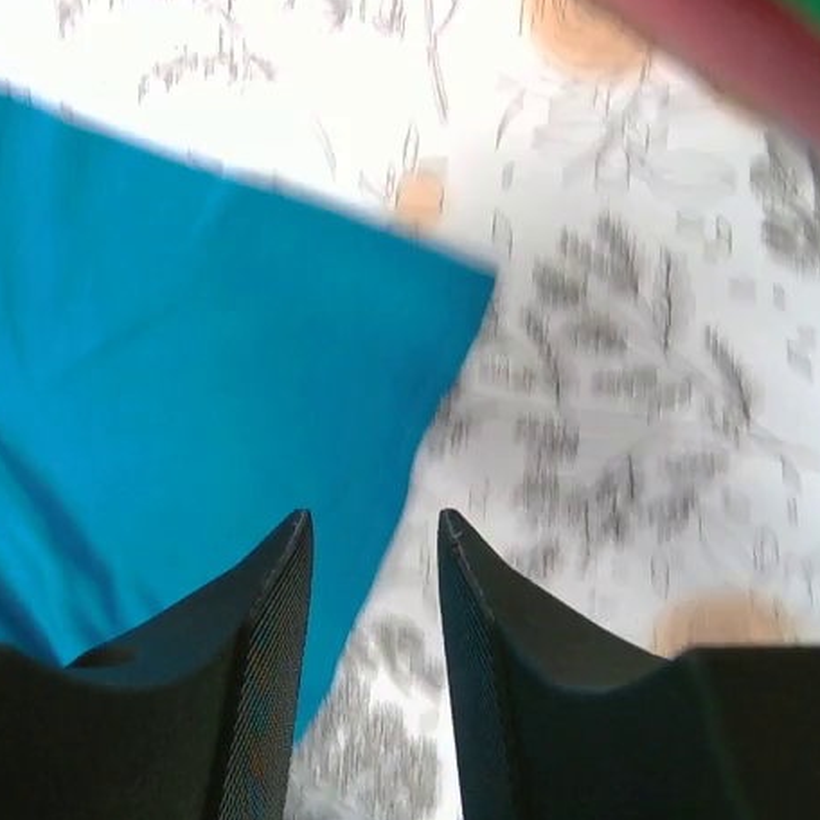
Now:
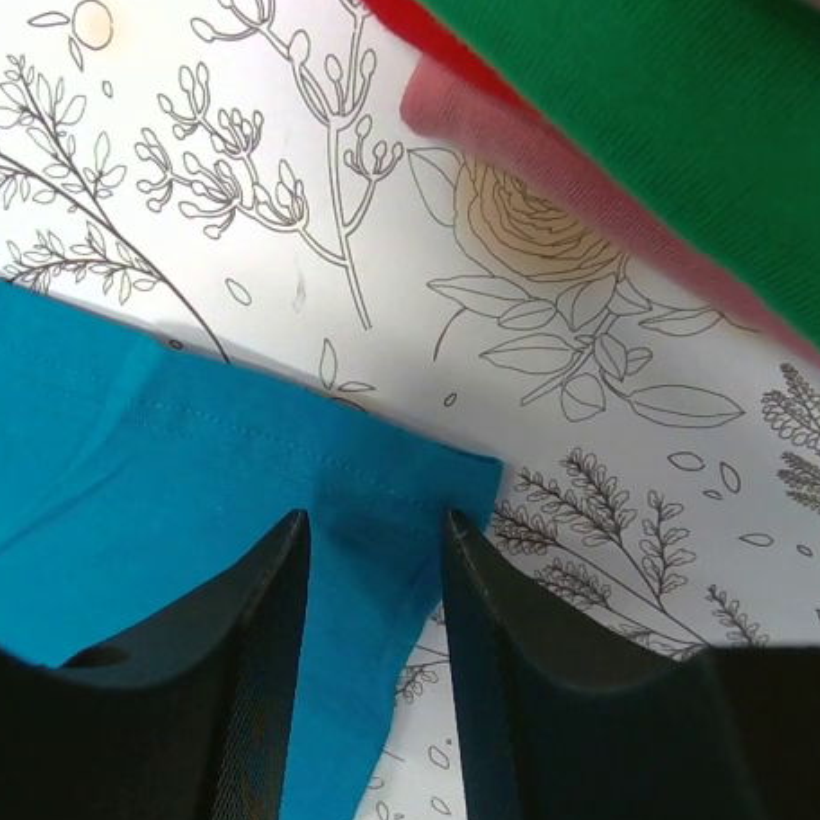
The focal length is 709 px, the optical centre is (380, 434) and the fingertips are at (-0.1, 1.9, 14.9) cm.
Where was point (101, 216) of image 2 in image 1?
[231, 15]
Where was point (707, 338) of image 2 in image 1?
[712, 111]
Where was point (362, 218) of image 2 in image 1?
[448, 20]
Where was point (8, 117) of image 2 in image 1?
out of view
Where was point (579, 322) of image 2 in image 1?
[613, 103]
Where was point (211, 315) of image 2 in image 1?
[316, 104]
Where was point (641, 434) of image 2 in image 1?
[656, 194]
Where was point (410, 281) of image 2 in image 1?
[482, 74]
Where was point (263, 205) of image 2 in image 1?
[368, 12]
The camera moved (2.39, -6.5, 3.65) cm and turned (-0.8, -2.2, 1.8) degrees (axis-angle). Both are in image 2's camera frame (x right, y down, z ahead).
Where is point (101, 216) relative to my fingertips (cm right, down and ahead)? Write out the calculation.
Same point in image 1: (231, 15)
Lens distortion: small
Corrected for the turn = (231, 15) rotated by (0.8, 2.2, -1.8) degrees = (245, 9)
Parallax in y = 9 - 216 = -207 px
Pixels from centre = 9 - 434 = -425 px
Depth = (focal length * move down - pixels from centre * move ahead) / parallax = (709 * (-6.5) - (-425) * 3.65) / (-207) = (-4608.5 - (-1551.25)) / (-207) = -3057.25 / (-207) = 14.8 cm
Right of the camera = (x - centre x) * depth / focal length = (101 - 380) * 14.8 / 709 = -5.8 cm
Down from the camera = (y - centre y) * depth / focal length = (216 - 434) * 14.8 / 709 = -4.6 cm
From the fingertips = (right, down, depth) - fingertips = (-5.8, -4.6, 14.8) - (-0.1, 1.9, 14.9) = (-5.7, -6.5, -0.1) cm
If I closed now, would that point be between the fingertips? no
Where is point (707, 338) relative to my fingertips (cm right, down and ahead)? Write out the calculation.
Same point in image 1: (712, 111)
Lens distortion: small
Corrected for the turn = (712, 111) rotated by (0.8, 2.2, -1.8) degrees = (737, 82)
Parallax in y = 82 - 338 = -256 px
Pixels from centre = 82 - 434 = -352 px
Depth = (focal length * move down - pixels from centre * move ahead) / parallax = (709 * (-6.5) - (-352) * 3.65) / (-256) = (-4608.5 - (-1284.8)) / (-256) = -3323.7 / (-256) = 13.0 cm
Right of the camera = (x - centre x) * depth / focal length = (707 - 380) * 13.0 / 709 = 6.0 cm
Down from the camera = (y - centre y) * depth / focal length = (338 - 434) * 13.0 / 709 = -1.8 cm
From the fingertips = (right, down, depth) - fingertips = (6.0, -1.8, 13.0) - (-0.1, 1.9, 14.9) = (6.1, -3.7, -1.9) cm
If I closed now, would that point be between the fingertips? no
